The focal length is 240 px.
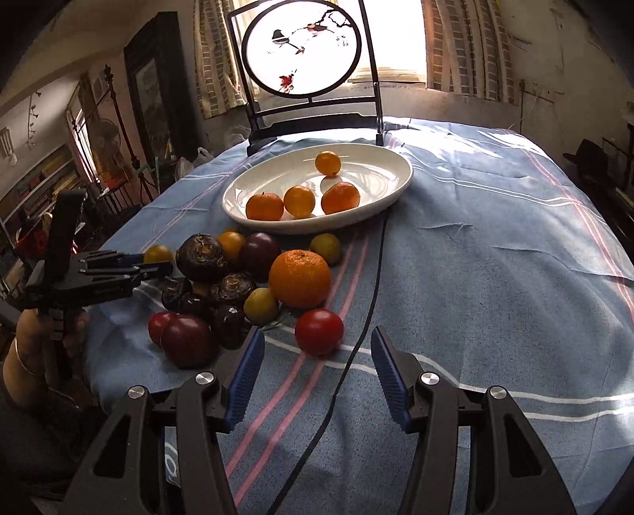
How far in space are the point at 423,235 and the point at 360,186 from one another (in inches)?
5.09

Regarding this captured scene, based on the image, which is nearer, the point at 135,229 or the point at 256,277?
the point at 256,277

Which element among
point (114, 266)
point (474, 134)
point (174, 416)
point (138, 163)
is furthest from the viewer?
point (138, 163)

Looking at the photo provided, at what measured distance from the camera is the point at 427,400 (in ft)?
0.22

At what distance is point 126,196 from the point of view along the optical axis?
2.16 metres

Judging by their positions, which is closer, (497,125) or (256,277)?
(256,277)

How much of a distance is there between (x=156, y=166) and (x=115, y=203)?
5.636 ft

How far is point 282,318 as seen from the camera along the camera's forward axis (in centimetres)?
18.1

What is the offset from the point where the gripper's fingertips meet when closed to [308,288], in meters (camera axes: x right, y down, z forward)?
(-0.008, -0.024, 0.037)

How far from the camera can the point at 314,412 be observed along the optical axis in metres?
0.12

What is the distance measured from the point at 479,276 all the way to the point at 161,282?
1.070 feet

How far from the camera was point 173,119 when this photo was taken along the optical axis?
1.20 m

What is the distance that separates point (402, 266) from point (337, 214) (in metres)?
0.07

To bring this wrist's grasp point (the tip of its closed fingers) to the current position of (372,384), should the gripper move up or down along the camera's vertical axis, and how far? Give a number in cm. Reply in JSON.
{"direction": "down", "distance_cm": 2.7}

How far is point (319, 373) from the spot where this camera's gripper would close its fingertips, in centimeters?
3.3

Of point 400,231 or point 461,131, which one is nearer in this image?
point 400,231

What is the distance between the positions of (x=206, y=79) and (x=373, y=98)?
1.09m

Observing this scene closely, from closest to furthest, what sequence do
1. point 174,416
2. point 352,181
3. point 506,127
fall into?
point 174,416 → point 352,181 → point 506,127

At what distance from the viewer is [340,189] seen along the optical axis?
238 mm

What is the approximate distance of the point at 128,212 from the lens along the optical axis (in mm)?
2343

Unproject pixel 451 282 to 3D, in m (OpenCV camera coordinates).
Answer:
(0.106, 0.010, 0.175)

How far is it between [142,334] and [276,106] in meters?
1.45

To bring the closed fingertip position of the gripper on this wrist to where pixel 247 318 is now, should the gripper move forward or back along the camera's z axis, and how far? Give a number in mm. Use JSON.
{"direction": "forward", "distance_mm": 47}

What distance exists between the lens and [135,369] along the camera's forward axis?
13.9 centimetres

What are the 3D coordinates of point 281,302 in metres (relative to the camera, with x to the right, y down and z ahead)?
(-0.027, 0.024, 0.176)

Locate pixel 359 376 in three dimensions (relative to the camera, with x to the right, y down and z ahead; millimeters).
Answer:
(24, 61, 130)

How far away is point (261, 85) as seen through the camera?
1.610 feet
